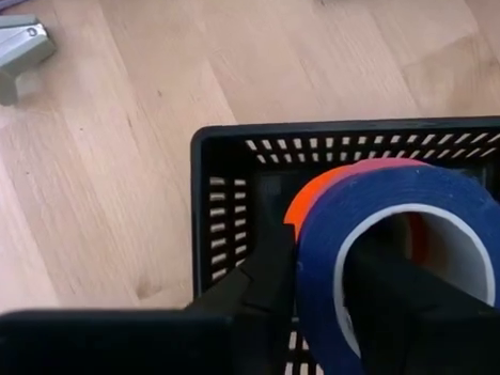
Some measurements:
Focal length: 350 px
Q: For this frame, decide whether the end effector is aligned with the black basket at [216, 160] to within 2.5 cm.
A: No
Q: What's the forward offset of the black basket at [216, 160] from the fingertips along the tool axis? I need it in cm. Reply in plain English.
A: The approach depth from the fingertips to the black basket at [216, 160] is about 4.4 cm.
